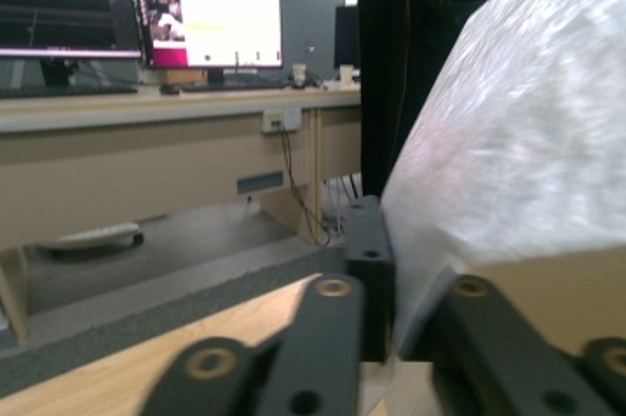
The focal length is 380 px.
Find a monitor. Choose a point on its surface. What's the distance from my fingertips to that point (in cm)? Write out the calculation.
Where the fingertips would meet: at (373, 231), depth ≈ 11.4 cm
Monitor: at (204, 33), depth ≈ 156.7 cm
Forward = object depth - fingertip depth = 156.7 - 11.4 = 145.3 cm
Right of the fingertips ≈ -57.6 cm
Down from the fingertips ≈ -72.8 cm
Straight-line distance = √(forward² + right² + down²) = √(145.3² + (-57.6)² + (-72.8)²) = 172.4 cm
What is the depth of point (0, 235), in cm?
110.6
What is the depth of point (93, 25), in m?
1.362
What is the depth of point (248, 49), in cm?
168.4
